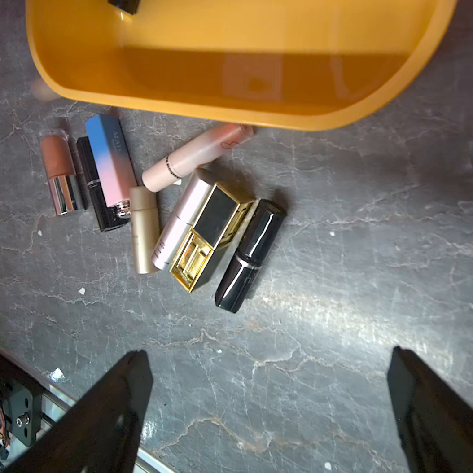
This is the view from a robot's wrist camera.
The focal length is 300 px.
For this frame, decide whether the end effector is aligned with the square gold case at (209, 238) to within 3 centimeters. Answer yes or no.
No.
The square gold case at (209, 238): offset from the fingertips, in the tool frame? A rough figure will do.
It's 4 centimeters left, 3 centimeters down and 11 centimeters forward.
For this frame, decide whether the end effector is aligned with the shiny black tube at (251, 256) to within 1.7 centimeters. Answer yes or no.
No.
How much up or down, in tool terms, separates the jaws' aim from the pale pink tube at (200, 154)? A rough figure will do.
2 centimeters up.
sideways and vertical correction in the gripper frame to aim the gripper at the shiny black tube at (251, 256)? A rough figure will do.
1 centimeter left, then 3 centimeters down.
